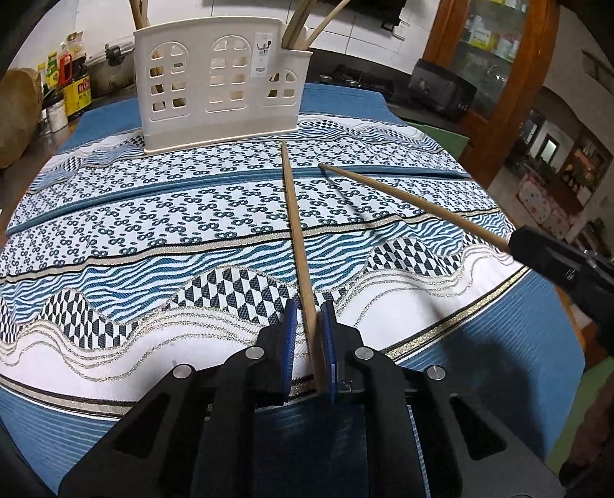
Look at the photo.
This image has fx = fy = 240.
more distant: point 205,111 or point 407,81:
point 407,81
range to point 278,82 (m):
0.211
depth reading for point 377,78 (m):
0.792
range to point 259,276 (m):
0.140
